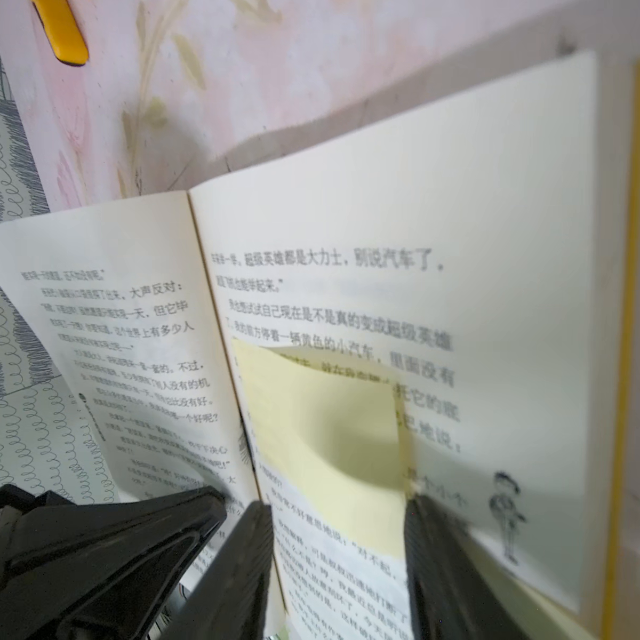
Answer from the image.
Prompt: Find: distance between gripper tips and the pale yellow sticky note at pixel <324, 418>.
1) 12 mm
2) 26 mm
Response: 2

Prompt: Which direction along the image's vertical axis must the gripper shift to point at the book at pixel <416, 254>?
1) down
2) up
Response: 2

Prompt: Checking alignment with the book at pixel <416, 254>: does the arm go left or right?
1) left
2) right
Response: 2

Prompt: How far is the book at pixel <416, 254> from me, looking through this camera?
1) 156 mm
2) 73 mm
Response: 2

